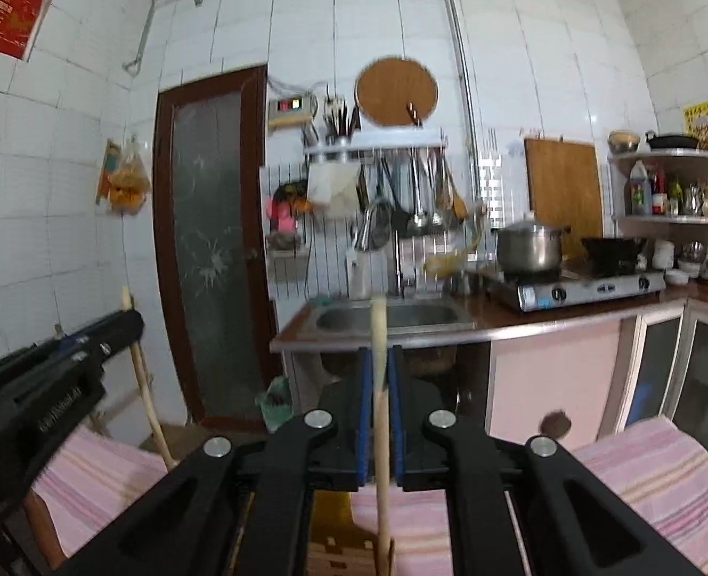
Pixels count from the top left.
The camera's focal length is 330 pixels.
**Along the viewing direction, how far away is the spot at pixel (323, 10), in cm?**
Roughly 121.2 centimetres.

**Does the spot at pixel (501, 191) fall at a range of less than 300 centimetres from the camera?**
yes

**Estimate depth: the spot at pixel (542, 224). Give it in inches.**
Somewhere near 38.1 inches.

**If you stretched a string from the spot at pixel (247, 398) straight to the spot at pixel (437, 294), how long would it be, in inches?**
It comes to 43.7 inches.

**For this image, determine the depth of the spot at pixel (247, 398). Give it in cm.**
161.9 centimetres.

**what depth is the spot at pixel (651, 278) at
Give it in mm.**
Roughly 849 millimetres from the viewpoint.

